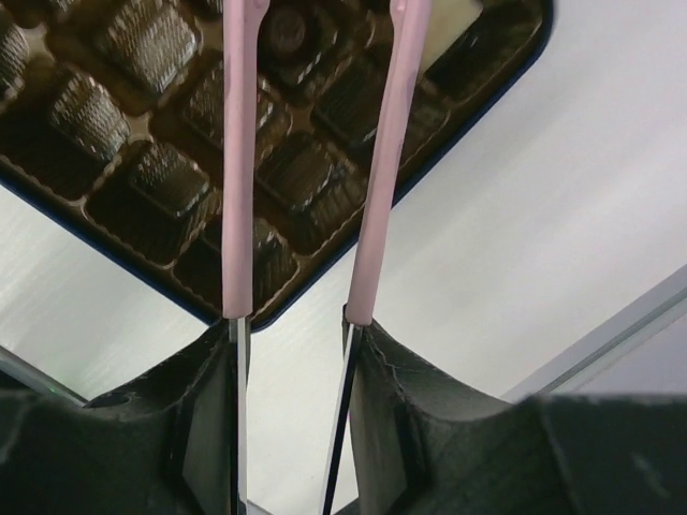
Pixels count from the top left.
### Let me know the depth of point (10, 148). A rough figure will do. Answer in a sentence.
Point (10, 148) lies at roughly 16 cm from the camera.

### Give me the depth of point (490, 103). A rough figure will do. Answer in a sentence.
Looking through the camera, point (490, 103) is about 18 cm away.

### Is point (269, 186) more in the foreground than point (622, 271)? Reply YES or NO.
YES

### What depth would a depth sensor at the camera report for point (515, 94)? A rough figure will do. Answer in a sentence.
Looking through the camera, point (515, 94) is about 24 cm away.

